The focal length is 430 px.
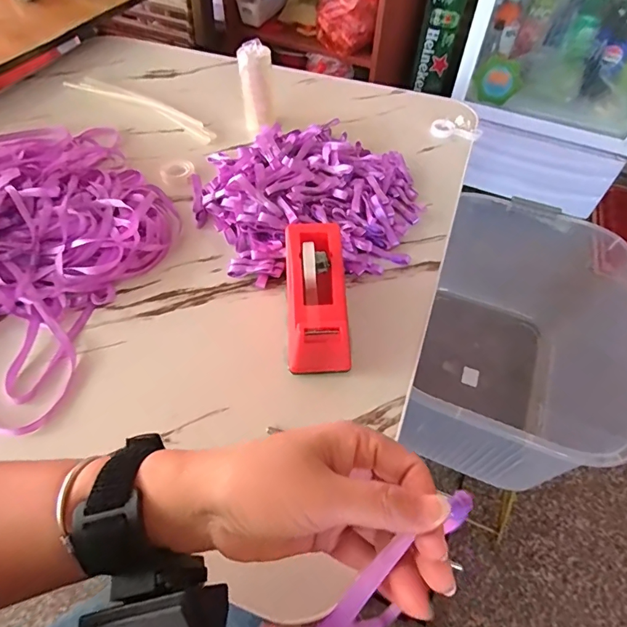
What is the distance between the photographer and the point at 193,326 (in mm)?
465

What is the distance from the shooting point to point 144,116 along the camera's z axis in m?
0.690

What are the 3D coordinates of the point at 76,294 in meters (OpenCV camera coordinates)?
(-0.260, -0.021, 0.466)

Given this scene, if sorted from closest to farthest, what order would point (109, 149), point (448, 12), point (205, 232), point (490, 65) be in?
1. point (205, 232)
2. point (109, 149)
3. point (490, 65)
4. point (448, 12)

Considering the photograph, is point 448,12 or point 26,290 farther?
point 448,12

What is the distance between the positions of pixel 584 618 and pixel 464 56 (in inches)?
61.47

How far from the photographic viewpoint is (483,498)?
1054 millimetres

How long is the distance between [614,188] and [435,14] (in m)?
1.098

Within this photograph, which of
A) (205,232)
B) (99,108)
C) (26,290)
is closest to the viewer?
(26,290)

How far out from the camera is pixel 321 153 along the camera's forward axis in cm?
59.1

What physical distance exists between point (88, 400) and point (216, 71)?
0.697 m

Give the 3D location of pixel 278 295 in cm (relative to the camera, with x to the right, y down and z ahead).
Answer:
(-4.0, -2.0, 48.4)

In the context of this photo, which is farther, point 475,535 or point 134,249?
point 475,535

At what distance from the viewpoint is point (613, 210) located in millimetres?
1784

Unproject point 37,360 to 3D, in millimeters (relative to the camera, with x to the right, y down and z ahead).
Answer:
(-277, 47, 427)

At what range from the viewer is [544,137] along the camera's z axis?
147.2 centimetres

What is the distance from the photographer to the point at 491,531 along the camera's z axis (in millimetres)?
1017

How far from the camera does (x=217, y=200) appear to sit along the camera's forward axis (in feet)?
1.792

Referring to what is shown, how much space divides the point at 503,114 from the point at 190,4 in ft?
3.919

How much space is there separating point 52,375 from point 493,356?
2.604ft

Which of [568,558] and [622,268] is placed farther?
[568,558]

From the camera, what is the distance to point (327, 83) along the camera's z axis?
781mm

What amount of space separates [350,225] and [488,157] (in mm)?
1306
